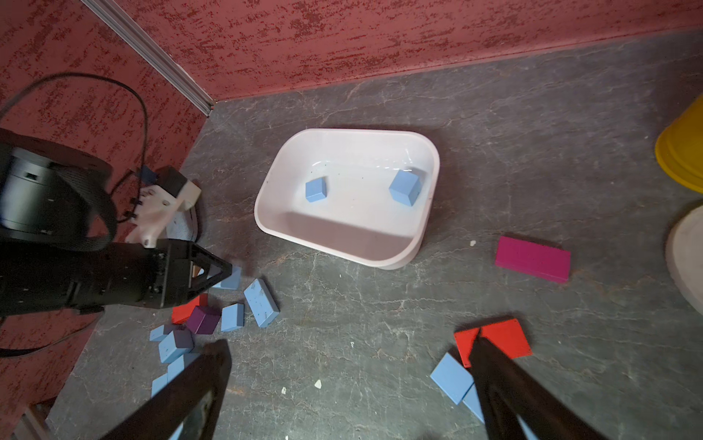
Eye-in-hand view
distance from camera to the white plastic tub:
14 inches
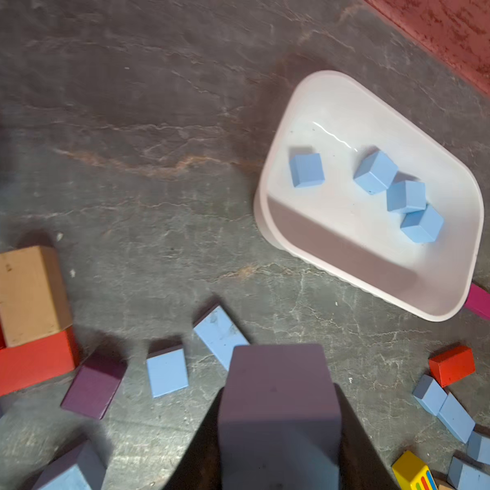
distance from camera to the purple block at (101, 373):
8 inches
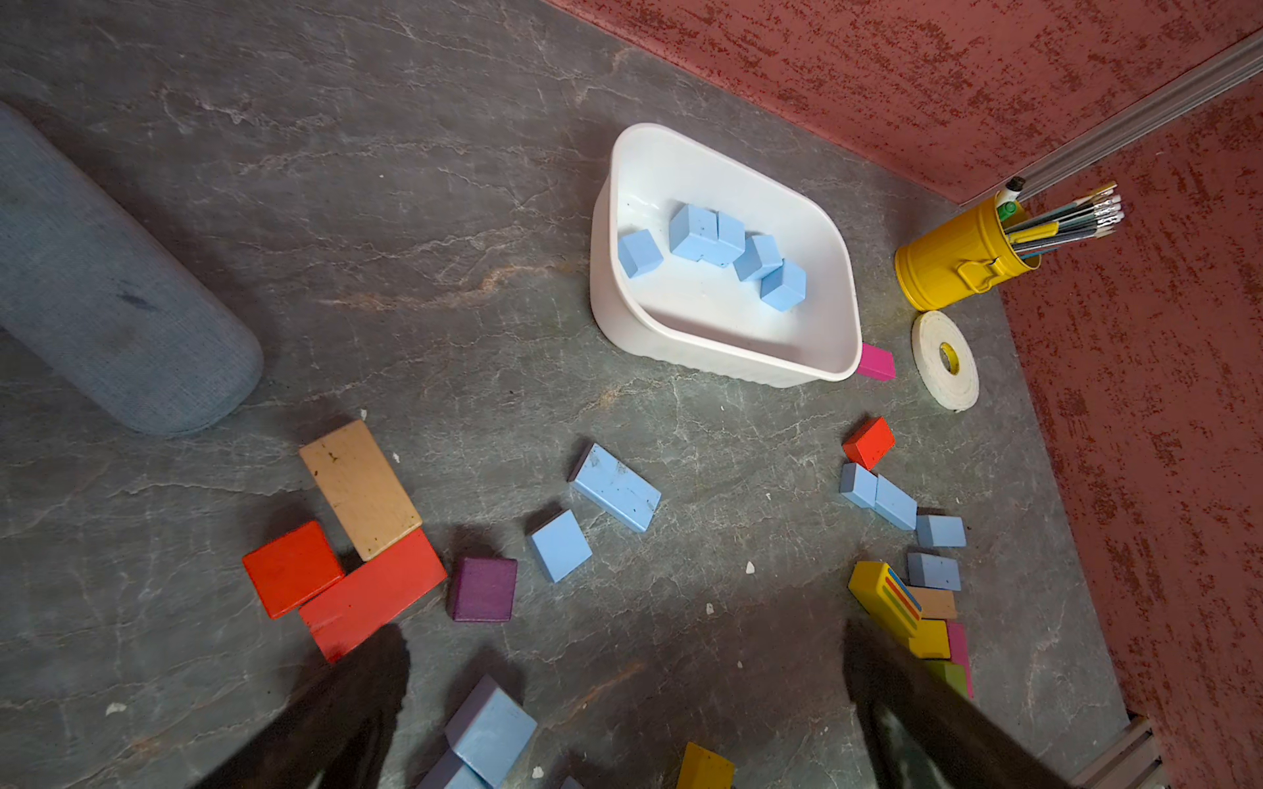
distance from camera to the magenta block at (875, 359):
19 inches
